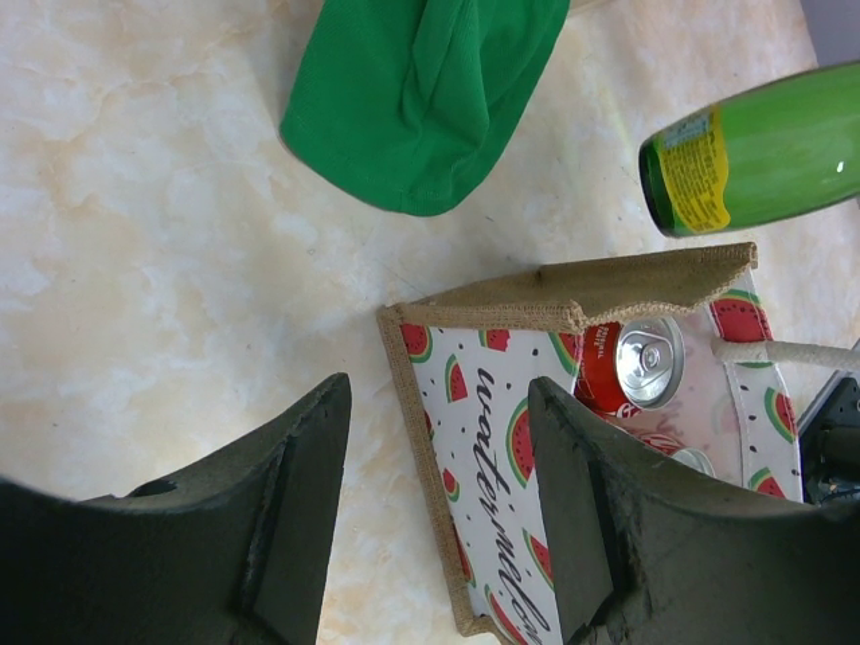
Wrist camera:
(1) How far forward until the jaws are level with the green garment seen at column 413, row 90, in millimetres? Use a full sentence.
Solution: Projected onto the approach axis, the distance from the fingertips to the green garment seen at column 413, row 90 comes to 203mm.
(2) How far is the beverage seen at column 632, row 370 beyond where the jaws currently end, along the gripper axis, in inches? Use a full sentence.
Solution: Measured along the approach axis, the fingertips are short of the beverage seen at column 632, row 370 by 2.8in.
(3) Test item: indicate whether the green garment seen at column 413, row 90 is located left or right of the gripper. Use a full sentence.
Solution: In the photo, the green garment seen at column 413, row 90 is found to the left of the gripper.
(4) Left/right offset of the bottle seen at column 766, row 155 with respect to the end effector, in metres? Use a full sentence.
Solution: To be in line with the bottle seen at column 766, row 155, the fingertips should slide 0.150m to the right.
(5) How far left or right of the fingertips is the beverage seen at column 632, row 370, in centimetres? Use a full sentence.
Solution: To line the gripper up with the beverage seen at column 632, row 370, it needs to move 9.6cm to the right.
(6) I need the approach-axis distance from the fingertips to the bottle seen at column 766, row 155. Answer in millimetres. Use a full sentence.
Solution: The forward offset of the bottle seen at column 766, row 155 from the gripper's fingertips along the tool axis is 134mm.
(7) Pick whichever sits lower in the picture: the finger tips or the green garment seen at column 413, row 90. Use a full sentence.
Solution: In the picture, the finger tips appear lower than the green garment seen at column 413, row 90.
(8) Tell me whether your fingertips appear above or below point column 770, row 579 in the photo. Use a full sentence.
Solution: The fingertips appear above point column 770, row 579 in the photo.
